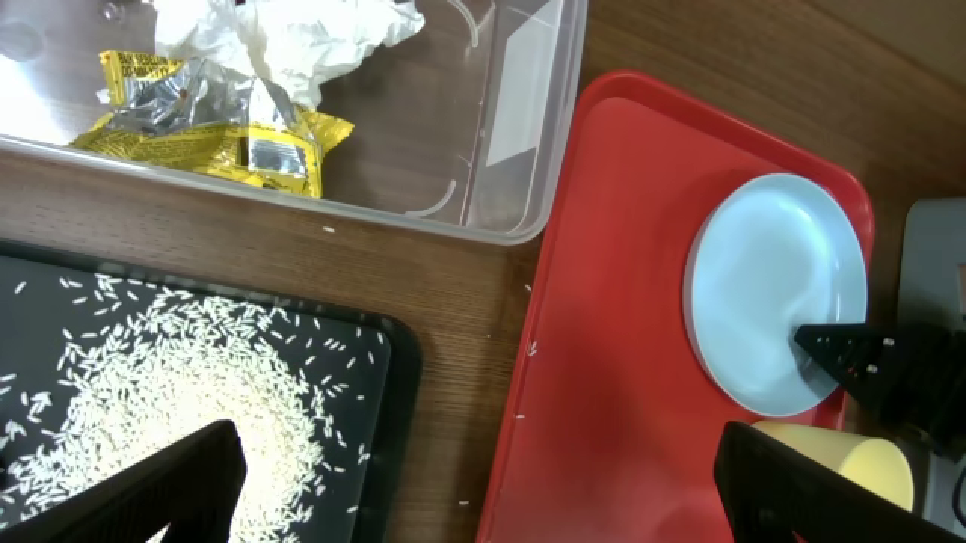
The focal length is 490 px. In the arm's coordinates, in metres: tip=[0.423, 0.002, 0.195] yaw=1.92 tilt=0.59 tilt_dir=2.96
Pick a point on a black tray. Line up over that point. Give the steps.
Black tray: at (38, 314)
Where the gripper would land: (370, 343)
Gap right in the image: about -0.159 m
Gap up in the image: about 0.016 m
Image right, in the arm's axes = (cos(yaw), sin(yaw)) = (cos(1.92), sin(1.92)) = (-0.342, 0.940)
Image up, in the arm's axes = (-sin(yaw), cos(yaw)) = (-0.940, -0.342)
Move = gap right * image right + gap up * image up = -0.159 * (-0.342, 0.940) + 0.016 * (-0.940, -0.342) = (0.039, -0.155) m
Target = tip + move = (0.423, 0.002) + (0.039, -0.155) = (0.462, -0.153) m
Distance to move = sqrt(0.039^2 + (-0.155)^2) = 0.160 m
Lined up before moving (within 0.02 m)? 0.160 >= 0.02, so no
